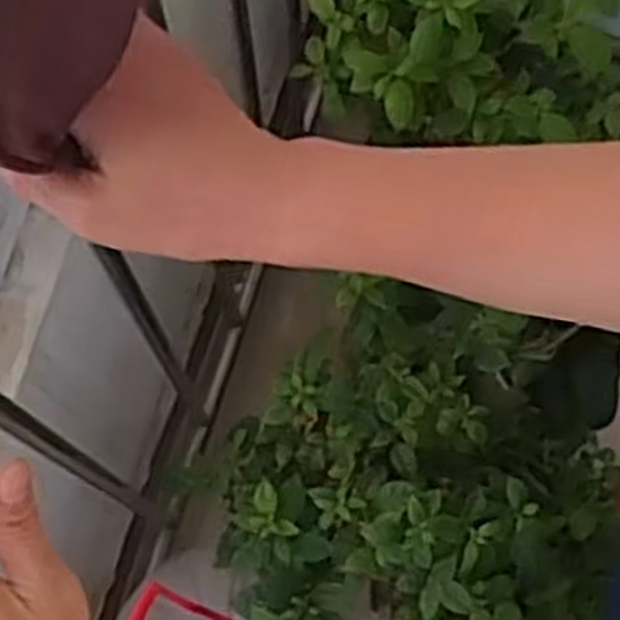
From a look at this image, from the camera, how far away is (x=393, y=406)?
82.9 centimetres

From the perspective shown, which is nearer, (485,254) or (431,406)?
(485,254)

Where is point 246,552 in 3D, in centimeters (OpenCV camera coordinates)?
(-4.9, 18.7, 81.9)

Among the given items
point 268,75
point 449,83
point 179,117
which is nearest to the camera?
point 179,117

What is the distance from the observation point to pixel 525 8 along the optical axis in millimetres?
931

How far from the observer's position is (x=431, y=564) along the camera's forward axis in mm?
803

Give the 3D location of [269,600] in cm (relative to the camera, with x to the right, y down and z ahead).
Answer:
(-3.1, 22.5, 81.9)

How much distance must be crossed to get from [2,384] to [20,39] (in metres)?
0.519

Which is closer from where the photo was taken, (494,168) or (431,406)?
(494,168)

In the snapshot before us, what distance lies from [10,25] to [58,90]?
0.027 meters

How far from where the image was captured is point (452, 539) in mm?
807

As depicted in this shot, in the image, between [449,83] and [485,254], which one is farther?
[449,83]

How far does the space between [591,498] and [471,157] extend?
858mm

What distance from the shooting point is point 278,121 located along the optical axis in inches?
54.55

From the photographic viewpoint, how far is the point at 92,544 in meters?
1.190

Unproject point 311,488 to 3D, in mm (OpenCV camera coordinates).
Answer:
(1, 137, 814)

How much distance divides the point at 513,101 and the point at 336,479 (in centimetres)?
35.4

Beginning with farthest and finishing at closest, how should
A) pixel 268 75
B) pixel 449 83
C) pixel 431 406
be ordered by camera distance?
pixel 268 75 > pixel 449 83 > pixel 431 406

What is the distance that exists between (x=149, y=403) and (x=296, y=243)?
79.6 cm

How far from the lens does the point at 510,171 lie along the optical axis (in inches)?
16.28

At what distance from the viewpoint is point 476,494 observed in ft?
2.711

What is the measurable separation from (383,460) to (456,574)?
10.3 centimetres

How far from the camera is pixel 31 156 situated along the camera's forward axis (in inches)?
13.99
